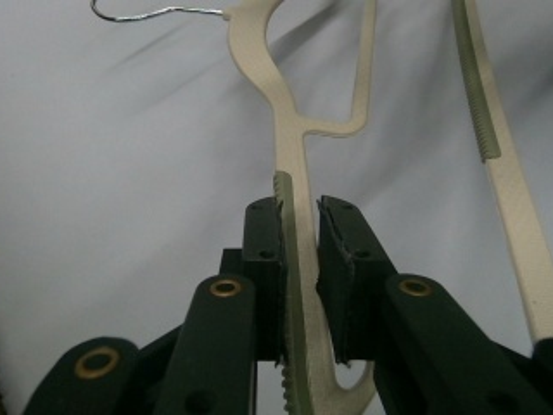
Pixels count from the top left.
### At what distance from the camera does the point at (173,56) appear? (Unit: centimetres) Reply in plain English.
23.3 centimetres.

### how far is the point at (286,163) from the point at (173,56) in real life
(Unit: centimetres) Reply in plain English.
Around 15.7 centimetres, point to point.

### What distance separates the point at (286,163) from the camera? (Unit: centimetres) Reply in plain English.
It's roughly 11.7 centimetres from the lens.

### What is the direct line distance between the point at (550,30) and the point at (175,232)? (Unit: centimetres) Reply in plain English.
Around 24.0 centimetres.

### How much is the distance from the point at (387,275) to the point at (59,28)? (Unit: centimetres) Reply in plain English.
Looks like 28.6 centimetres.

